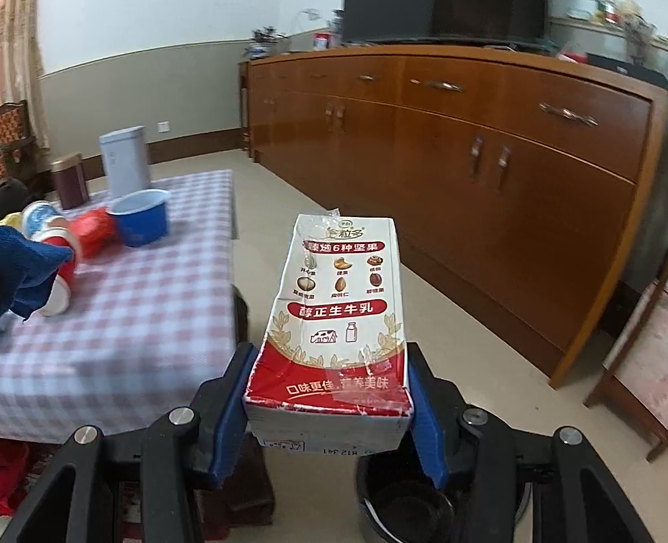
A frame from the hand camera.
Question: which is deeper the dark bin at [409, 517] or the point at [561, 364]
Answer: In terms of distance to the camera, between the dark bin at [409, 517] and the point at [561, 364] the larger belongs to the point at [561, 364].

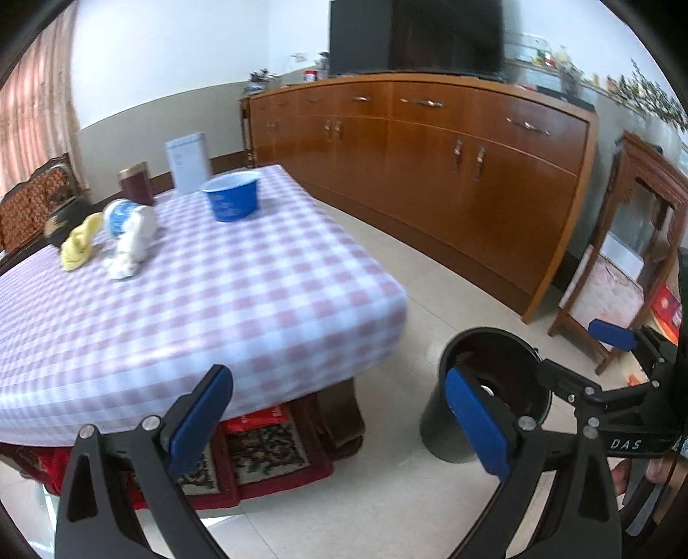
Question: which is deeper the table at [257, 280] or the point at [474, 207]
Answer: In terms of distance to the camera, between the table at [257, 280] and the point at [474, 207] the larger belongs to the point at [474, 207].

